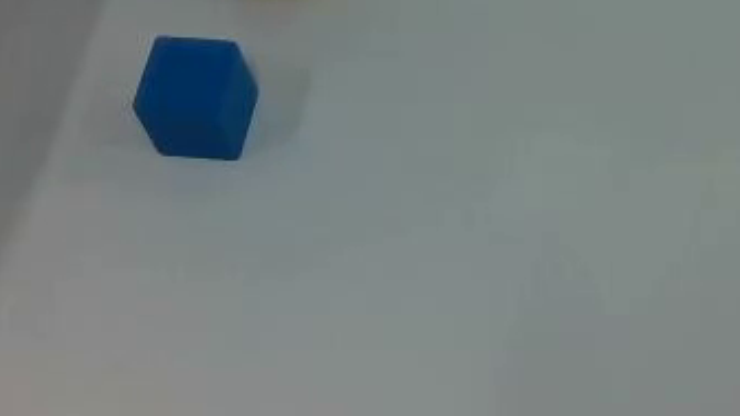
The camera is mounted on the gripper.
(1) the small blue block at [194, 104] how wide
A) 1.6 inches B) 2.9 inches
Solution: A
(2) How far back from the lens is the small blue block at [194, 104]?
A) 35.1 inches B) 143.6 inches C) 17.4 inches D) 71.0 inches
Solution: C
